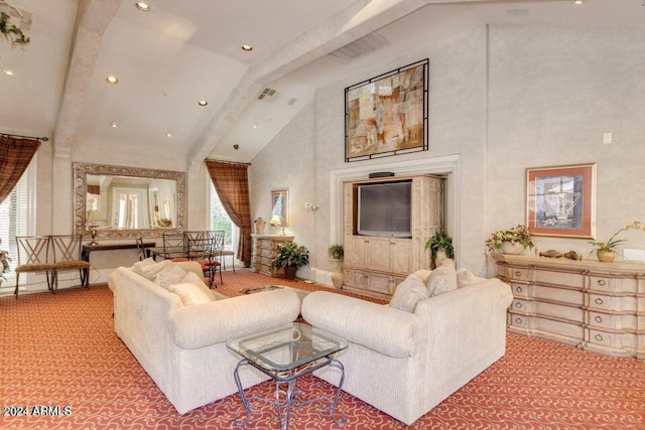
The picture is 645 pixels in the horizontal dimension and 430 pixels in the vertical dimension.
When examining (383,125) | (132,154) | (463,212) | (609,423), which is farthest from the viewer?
(132,154)

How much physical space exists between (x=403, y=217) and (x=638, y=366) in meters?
3.05

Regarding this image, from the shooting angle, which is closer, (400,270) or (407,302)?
(407,302)

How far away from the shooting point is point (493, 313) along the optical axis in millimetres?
3004

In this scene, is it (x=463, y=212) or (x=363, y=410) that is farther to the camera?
(x=463, y=212)

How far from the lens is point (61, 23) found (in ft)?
13.7

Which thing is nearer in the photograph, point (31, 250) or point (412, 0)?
point (412, 0)

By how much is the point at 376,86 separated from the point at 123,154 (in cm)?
525

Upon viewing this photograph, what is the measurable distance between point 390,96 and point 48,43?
15.9 feet

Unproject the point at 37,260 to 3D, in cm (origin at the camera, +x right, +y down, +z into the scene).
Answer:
(-509, 81, 601)

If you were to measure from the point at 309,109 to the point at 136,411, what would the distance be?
20.2 feet

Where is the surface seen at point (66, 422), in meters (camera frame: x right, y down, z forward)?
(-1.72, 1.40, 2.26)

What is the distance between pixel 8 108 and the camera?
532 centimetres

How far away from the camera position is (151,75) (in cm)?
525

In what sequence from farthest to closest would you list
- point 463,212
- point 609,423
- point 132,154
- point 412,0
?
point 132,154, point 463,212, point 412,0, point 609,423

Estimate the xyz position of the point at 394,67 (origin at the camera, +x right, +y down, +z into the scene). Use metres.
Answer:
(1.18, -2.40, 5.49)

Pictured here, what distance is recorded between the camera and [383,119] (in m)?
5.66

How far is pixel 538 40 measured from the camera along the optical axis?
4098mm

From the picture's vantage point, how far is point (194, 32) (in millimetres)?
4520

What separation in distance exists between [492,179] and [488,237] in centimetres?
77

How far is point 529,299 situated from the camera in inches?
152

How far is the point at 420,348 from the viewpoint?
86.2 inches

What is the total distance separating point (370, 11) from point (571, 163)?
285cm
